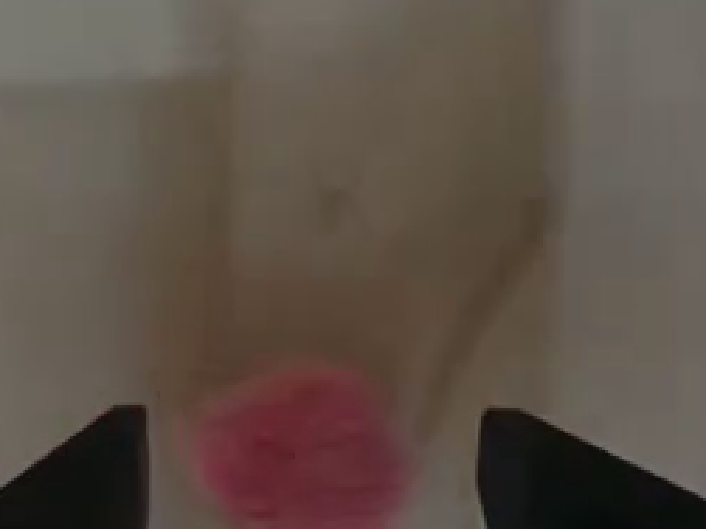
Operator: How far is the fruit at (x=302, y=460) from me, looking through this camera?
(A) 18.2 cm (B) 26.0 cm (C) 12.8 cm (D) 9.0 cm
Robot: C
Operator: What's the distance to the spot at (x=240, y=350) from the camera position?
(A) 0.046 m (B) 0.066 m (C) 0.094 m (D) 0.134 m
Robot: D
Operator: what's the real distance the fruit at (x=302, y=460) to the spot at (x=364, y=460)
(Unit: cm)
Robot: 0.9 cm
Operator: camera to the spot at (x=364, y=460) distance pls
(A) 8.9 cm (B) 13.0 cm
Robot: B
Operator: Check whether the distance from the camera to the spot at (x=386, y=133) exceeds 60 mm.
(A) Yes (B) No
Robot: A
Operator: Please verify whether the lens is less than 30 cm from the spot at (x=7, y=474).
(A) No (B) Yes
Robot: B
